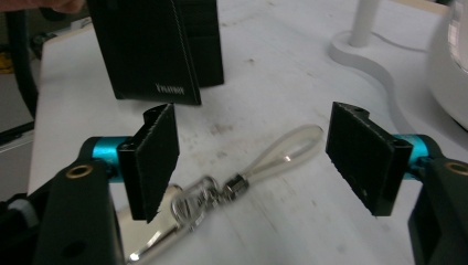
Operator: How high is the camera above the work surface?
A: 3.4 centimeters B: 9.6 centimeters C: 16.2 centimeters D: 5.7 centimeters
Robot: C
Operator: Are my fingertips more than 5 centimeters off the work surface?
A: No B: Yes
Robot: B
